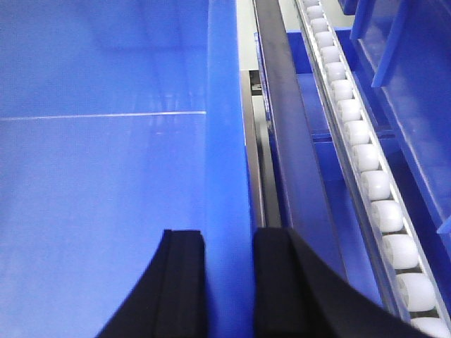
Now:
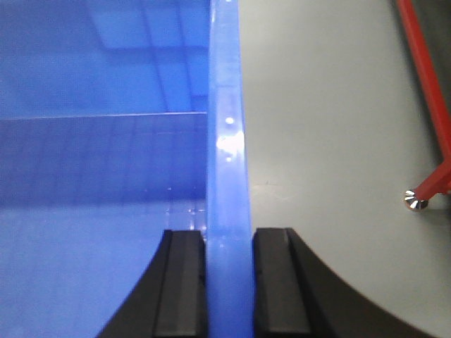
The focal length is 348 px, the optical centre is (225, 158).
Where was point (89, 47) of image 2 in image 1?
[85, 47]
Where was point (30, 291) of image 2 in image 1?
[27, 294]
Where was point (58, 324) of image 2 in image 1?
[55, 327]
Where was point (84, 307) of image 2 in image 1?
[81, 310]
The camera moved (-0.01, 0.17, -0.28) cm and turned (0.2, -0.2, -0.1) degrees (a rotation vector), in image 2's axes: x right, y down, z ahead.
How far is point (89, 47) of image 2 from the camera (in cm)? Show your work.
Match in image 1: (85, 47)
Lens distortion: small
With the camera's turn undone = (85, 47) rotated by (-0.2, 0.2, 0.1) degrees = (87, 48)
Parallax in x = 87 - 89 = -2 px, too small to triangulate
Depth ≈ 27.6 cm
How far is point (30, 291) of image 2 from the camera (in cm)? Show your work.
Match in image 1: (27, 294)
Lens distortion: small
With the camera's turn undone = (27, 294) rotated by (-0.2, 0.2, 0.1) degrees = (28, 295)
Parallax in y = 295 - 291 = 4 px, too small to triangulate
Depth ≈ 27.9 cm
